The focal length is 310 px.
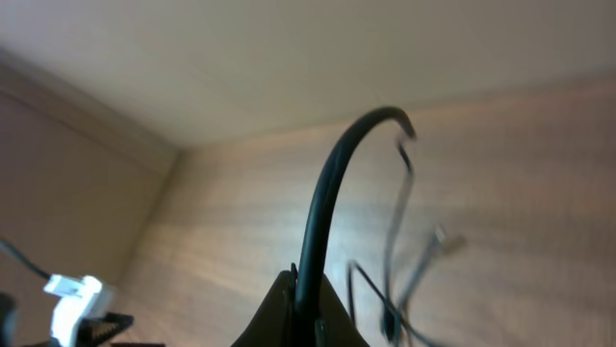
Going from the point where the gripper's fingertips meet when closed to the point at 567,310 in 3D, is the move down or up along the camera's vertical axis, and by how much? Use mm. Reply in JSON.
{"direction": "down", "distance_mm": 106}

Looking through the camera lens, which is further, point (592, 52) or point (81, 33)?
point (81, 33)

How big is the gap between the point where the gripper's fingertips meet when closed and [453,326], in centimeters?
36.3

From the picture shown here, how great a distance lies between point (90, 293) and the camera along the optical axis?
361mm

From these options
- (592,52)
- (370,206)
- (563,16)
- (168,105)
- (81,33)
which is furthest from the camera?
(168,105)

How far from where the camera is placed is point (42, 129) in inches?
33.43

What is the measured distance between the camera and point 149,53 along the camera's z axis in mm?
634

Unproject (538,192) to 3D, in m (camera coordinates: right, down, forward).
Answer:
(0.288, 0.023, 0.380)

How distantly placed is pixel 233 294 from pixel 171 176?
1.921 feet

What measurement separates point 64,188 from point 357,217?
0.856 m

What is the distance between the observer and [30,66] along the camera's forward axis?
0.816m

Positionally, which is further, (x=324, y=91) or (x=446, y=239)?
(x=324, y=91)

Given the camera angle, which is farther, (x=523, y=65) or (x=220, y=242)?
(x=220, y=242)

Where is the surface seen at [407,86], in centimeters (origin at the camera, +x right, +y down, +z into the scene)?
(17.1, -14.4, 51.8)

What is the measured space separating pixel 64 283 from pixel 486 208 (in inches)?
20.93

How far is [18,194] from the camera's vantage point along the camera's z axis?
32.22 inches

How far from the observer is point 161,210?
1005mm

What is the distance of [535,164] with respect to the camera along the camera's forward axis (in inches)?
15.62

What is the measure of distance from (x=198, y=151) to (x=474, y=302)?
0.888 m

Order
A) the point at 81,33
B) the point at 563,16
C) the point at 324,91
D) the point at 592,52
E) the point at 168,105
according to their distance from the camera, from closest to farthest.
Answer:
1. the point at 563,16
2. the point at 592,52
3. the point at 324,91
4. the point at 81,33
5. the point at 168,105

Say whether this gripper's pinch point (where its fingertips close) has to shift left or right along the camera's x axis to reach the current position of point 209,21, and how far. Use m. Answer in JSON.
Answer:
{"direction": "left", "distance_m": 0.155}

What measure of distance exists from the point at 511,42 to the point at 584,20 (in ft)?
0.224

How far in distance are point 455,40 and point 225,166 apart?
2.120 feet

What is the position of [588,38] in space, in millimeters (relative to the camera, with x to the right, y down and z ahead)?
(330, -157, 360)

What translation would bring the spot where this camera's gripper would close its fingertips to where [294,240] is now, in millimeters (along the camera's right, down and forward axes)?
(-20, 93, 498)

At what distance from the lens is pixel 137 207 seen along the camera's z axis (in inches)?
40.07

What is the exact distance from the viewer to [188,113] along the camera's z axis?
2.765 feet
